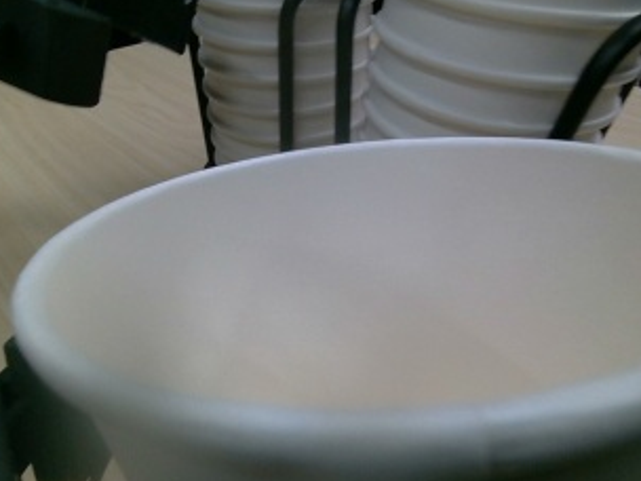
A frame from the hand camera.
1. Find the distance between the cup near (x=395, y=304) and the camera. (Unit: inches) Leave out the unit.
4
2. What's the range from the camera to the spot at pixel (x=557, y=203) in inches? Leave out the unit.
3
3. Between the spot at pixel (x=62, y=131) and the cup near (x=395, y=304), what's the distance in inches? Leave out the unit.
13
